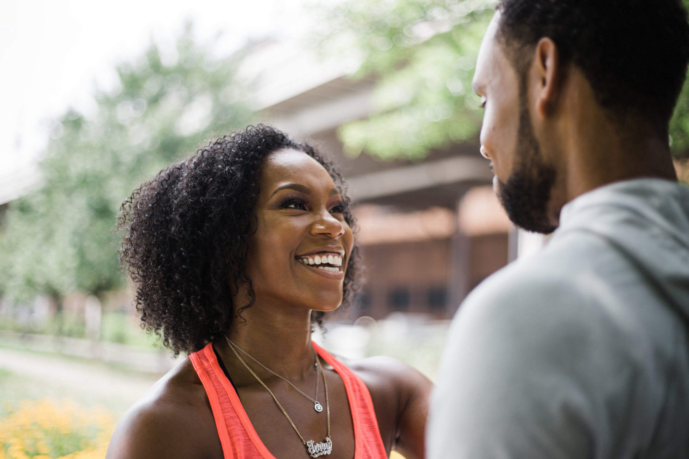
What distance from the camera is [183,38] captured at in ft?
33.6

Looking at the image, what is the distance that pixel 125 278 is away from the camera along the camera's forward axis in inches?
108

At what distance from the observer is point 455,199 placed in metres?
23.3

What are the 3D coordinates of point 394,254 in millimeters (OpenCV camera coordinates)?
(2485, 1266, 27766)

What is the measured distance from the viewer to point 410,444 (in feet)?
7.34

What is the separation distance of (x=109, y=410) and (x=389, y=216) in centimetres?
2308

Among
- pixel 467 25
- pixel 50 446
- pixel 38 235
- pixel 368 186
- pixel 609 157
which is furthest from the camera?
pixel 368 186

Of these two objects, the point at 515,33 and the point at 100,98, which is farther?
the point at 100,98

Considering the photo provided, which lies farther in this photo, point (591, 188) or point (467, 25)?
point (467, 25)

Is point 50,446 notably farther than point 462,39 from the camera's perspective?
No

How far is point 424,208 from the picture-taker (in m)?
25.2

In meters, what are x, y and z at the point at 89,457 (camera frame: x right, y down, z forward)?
(-1.46, 1.31, 3.19)

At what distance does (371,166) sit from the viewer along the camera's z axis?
64.6 ft

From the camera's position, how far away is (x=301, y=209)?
2113 millimetres

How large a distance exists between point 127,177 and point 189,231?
7.81 metres

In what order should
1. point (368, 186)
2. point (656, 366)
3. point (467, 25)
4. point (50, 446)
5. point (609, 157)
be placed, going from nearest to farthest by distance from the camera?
point (656, 366) → point (609, 157) → point (50, 446) → point (467, 25) → point (368, 186)

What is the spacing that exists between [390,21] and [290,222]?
350 centimetres

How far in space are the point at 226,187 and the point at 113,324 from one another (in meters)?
15.8

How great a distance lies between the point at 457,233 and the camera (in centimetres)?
2275

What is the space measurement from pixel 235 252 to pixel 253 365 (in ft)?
1.39

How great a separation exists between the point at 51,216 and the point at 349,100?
658 centimetres

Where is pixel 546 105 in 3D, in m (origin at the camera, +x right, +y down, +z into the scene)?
(0.37, -0.23, 1.01)

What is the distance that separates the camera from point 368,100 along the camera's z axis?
12.0m
